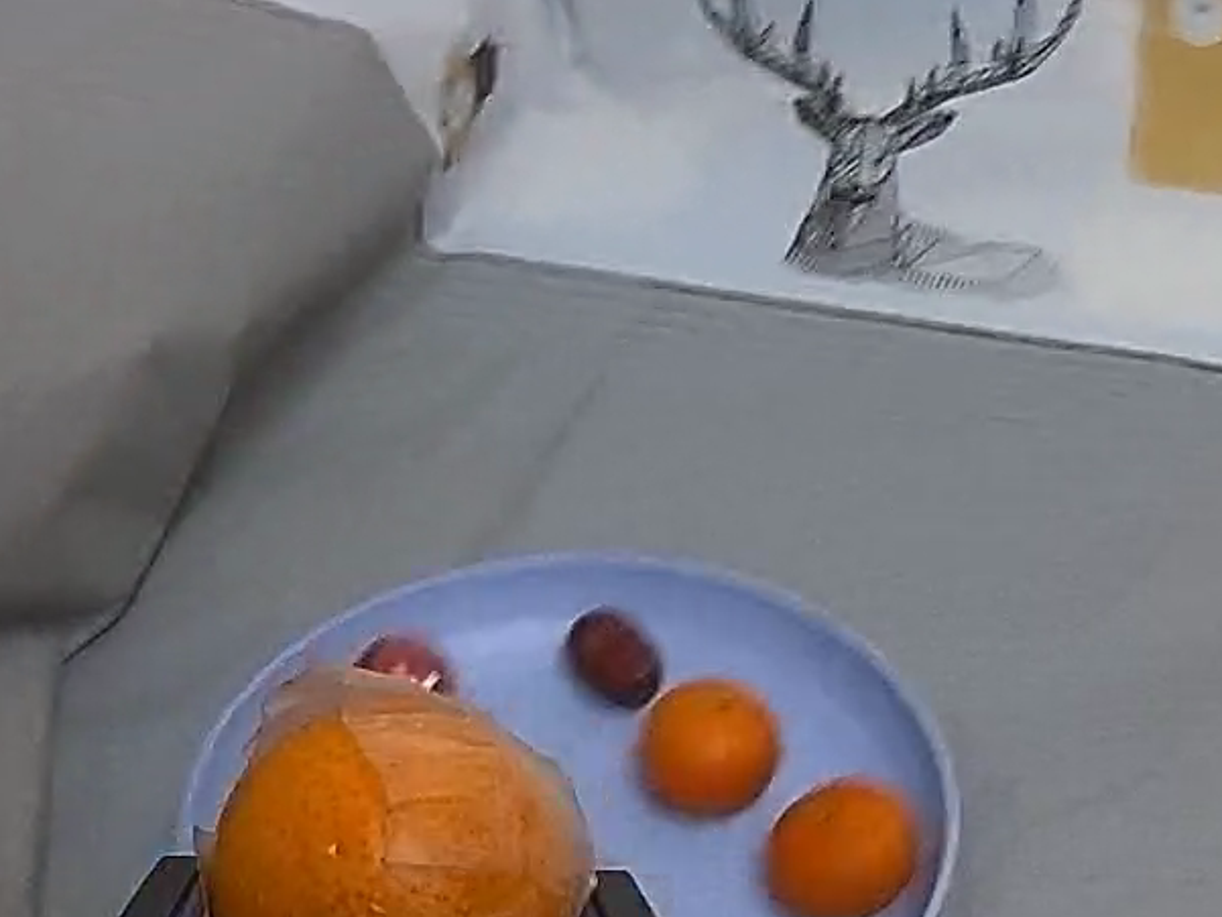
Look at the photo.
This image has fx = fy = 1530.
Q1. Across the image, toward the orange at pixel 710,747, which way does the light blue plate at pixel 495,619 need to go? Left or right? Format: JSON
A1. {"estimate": "right"}

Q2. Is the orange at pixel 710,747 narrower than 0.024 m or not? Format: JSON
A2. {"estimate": false}

